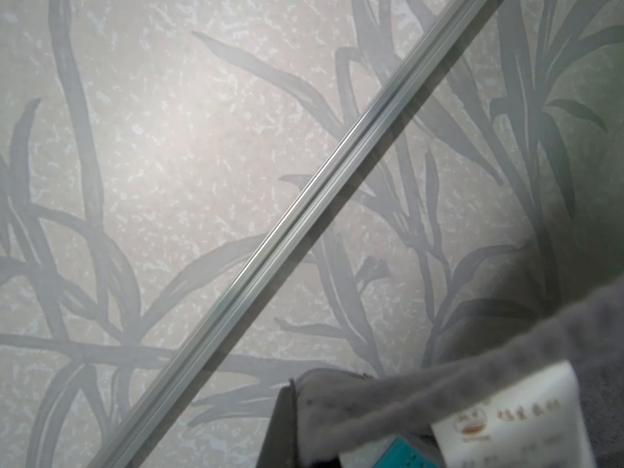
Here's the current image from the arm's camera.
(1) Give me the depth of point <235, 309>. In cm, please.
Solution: 32.4 centimeters.
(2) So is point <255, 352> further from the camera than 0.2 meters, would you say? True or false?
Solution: True.
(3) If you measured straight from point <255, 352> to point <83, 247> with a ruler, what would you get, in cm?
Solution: 22.6 centimeters.
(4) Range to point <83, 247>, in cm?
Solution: 32.2 centimeters.
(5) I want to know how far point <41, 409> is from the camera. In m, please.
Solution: 0.328 meters.
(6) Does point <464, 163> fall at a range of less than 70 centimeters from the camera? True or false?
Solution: True.
